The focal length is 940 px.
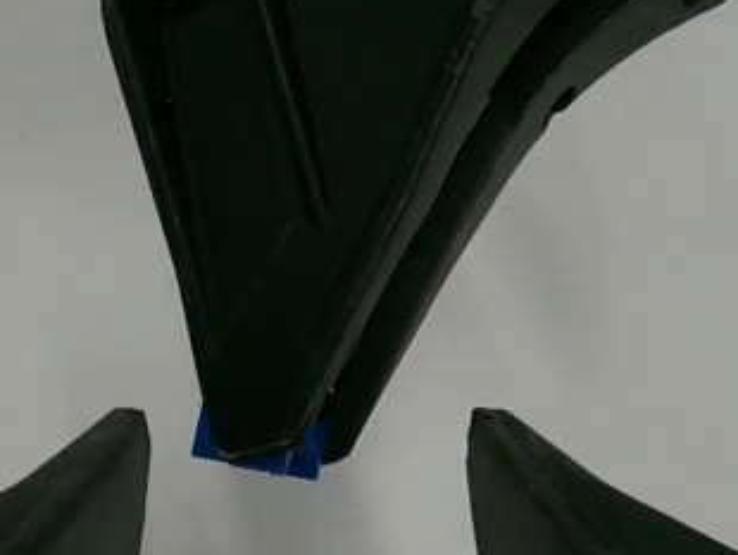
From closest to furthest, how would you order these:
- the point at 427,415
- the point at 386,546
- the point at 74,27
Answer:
the point at 386,546 → the point at 427,415 → the point at 74,27

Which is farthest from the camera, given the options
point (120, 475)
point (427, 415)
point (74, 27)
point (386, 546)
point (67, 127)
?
point (74, 27)

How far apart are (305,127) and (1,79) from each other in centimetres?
40.9

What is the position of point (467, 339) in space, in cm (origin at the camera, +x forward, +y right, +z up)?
(42.3, 4.4, -2.8)

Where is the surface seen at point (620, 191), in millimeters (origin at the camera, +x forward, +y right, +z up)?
(462, 121, 41)

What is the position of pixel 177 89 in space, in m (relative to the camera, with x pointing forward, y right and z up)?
(0.148, -0.030, 0.030)

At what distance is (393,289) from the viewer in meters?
0.153

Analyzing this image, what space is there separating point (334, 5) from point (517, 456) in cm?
7.2

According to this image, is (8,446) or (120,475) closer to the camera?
(120,475)

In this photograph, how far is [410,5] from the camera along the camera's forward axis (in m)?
0.141

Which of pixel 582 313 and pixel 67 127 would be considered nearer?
pixel 582 313

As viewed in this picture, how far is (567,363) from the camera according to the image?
0.418 metres

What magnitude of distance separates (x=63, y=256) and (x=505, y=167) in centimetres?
32.6

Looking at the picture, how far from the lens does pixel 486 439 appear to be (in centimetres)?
13.7

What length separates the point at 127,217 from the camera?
0.452 m

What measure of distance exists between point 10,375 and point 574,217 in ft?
0.892

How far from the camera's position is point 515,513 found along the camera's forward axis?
0.116 meters

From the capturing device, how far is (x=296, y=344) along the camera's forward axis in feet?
0.443

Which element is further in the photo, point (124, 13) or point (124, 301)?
point (124, 301)

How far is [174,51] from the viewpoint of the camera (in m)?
0.149

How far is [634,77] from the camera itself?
1.624 ft

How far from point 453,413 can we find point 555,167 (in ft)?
0.458

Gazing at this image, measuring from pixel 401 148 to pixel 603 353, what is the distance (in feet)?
0.999
